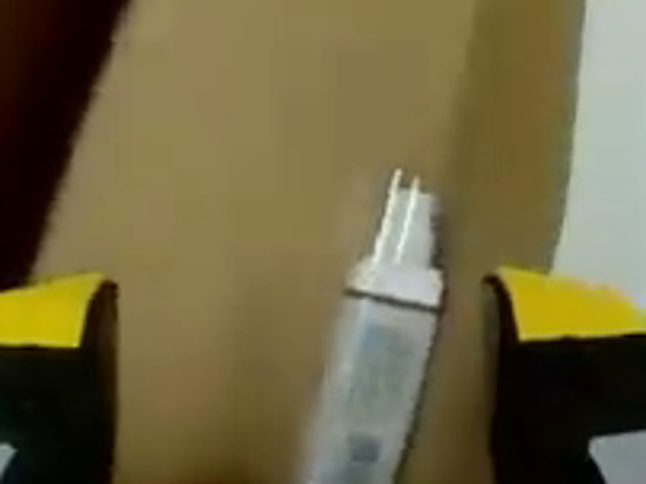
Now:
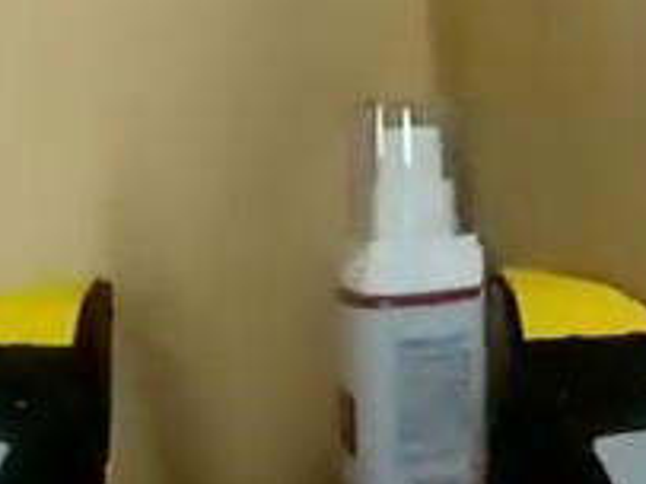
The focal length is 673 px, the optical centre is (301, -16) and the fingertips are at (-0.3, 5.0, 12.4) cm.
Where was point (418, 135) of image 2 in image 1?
[421, 197]
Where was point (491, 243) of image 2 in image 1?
[453, 285]
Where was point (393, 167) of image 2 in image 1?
[397, 214]
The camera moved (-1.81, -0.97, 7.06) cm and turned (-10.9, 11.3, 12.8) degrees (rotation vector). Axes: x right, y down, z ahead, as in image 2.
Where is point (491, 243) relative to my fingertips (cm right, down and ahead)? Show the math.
In image 1: (453, 285)
Lens distortion: noticeable, but triangulation still works here
Without the rotation = (453, 285) rotated by (10.9, -11.3, -12.8) degrees = (357, 113)
Parallax in x = 357 - 491 = -134 px
Pixels from centre = 357 - 301 = 56 px
Depth = (focal length * move right - pixels from centre * move ahead) / parallax = (673 * (-1.81) - 56 * 7.06) / (-134) = (-1218.13 - 395.36) / (-134) = -1613.49 / (-134) = 12.0 cm
Right of the camera ≈ 3.7 cm
Down from the camera ≈ 5.1 cm
Offset = (right, down, depth) - fingertips = (3.7, 5.1, 12.0) - (-0.3, 5.0, 12.4) = (4.0, 0.1, -0.4) cm
Would the fingertips close on that exact spot? maybe
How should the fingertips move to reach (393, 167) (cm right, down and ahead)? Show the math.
In image 1: (397, 214)
Lens distortion: small
Without the rotation = (397, 214) rotated by (10.9, -11.3, -12.8) degrees = (295, 66)
Parallax in y = 66 - 167 = -101 px
Pixels from centre = 66 - (-16) = 82 px
Depth = (focal length * move down - pixels from centre * move ahead) / parallax = (673 * (-0.97) - 82 * 7.06) / (-101) = (-652.81 - 578.92) / (-101) = -1231.73 / (-101) = 12.2 cm
Right of the camera = (x - centre x) * depth / focal length = (393 - 301) * 12.2 / 673 = 1.7 cm
Down from the camera = (y - centre y) * depth / focal length = (167 - (-16)) * 12.2 / 673 = 3.3 cm
Offset = (right, down, depth) - fingertips = (1.7, 3.3, 12.2) - (-0.3, 5.0, 12.4) = (2.0, -1.7, -0.2) cm
Would the fingertips close on that exact spot? maybe
